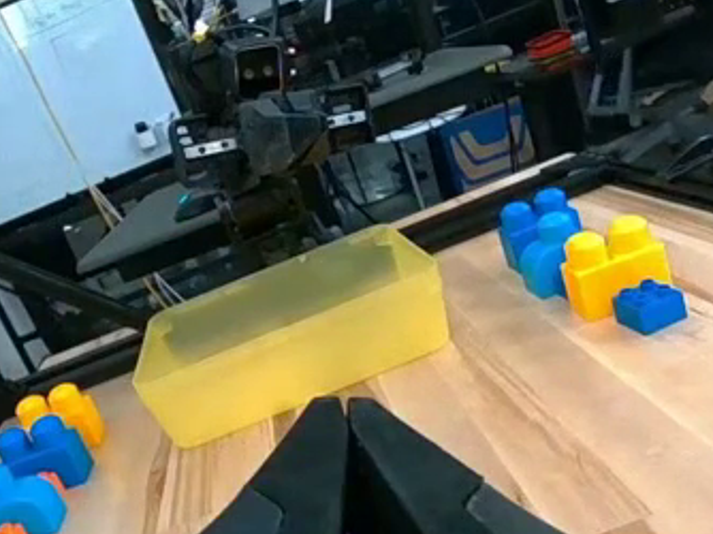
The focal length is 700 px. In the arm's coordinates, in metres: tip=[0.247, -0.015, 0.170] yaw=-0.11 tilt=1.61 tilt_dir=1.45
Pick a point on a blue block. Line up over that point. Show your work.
Blue block: at (647, 306)
Going straight down, the gripper lands: below the image
Error right in the image ≈ 0.181 m
Error up in the image ≈ 0.333 m
Image right, in the arm's axes = (cos(yaw), sin(yaw)) = (cos(-0.11), sin(-0.11)) = (0.994, -0.110)
Image up, in the arm's axes = (-sin(yaw), cos(yaw)) = (0.110, 0.994)
Move = error right × image right + error up × image up = 0.181 × (0.994, -0.110) + 0.333 × (0.110, 0.994) = (0.217, 0.311) m
Goal = tip + move = (0.247, -0.015) + (0.217, 0.311) = (0.464, 0.296) m
Length of the move = √(0.217² + 0.311²) = 0.379 m
Lined up to begin with (within 0.02 m)? 0.379 ≥ 0.02, so no
